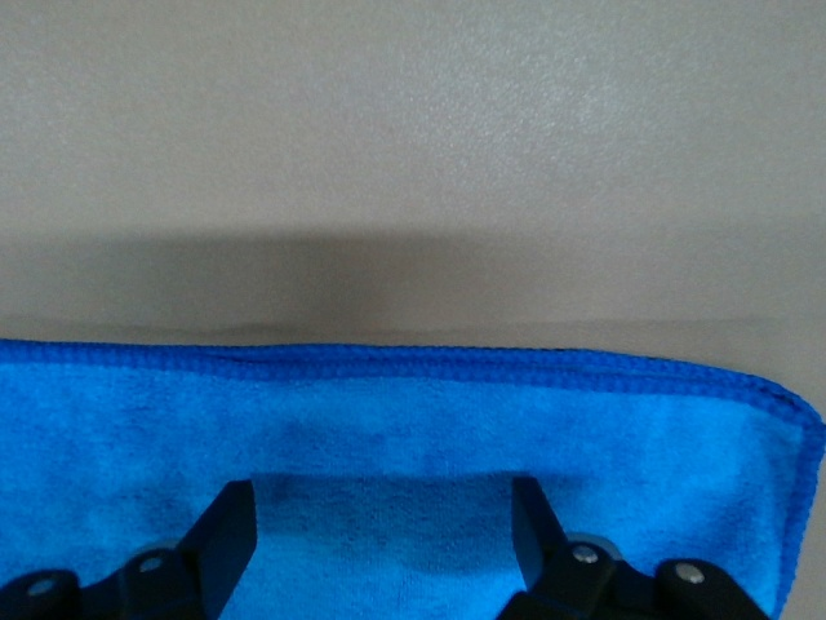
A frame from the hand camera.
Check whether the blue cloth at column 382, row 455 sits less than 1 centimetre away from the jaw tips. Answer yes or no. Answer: No.
